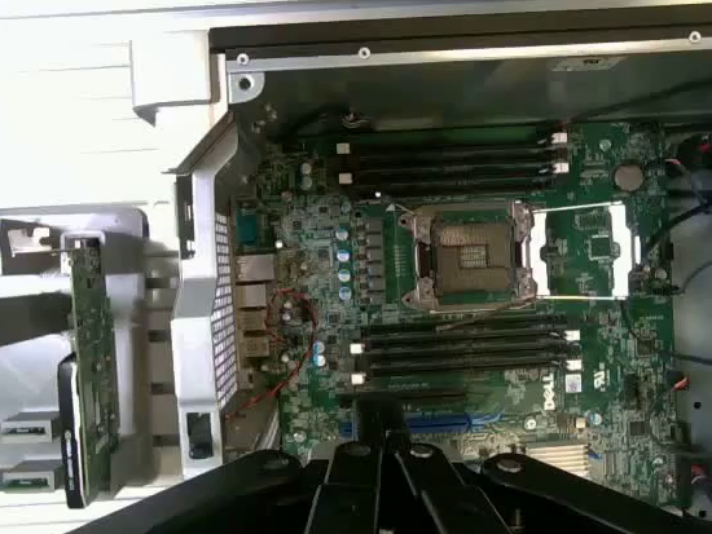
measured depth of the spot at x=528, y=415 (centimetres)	37
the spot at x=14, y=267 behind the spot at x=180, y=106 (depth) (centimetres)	13
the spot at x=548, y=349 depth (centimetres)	36
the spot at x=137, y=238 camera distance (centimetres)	37
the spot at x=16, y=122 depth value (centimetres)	37
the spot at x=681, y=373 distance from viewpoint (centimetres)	37
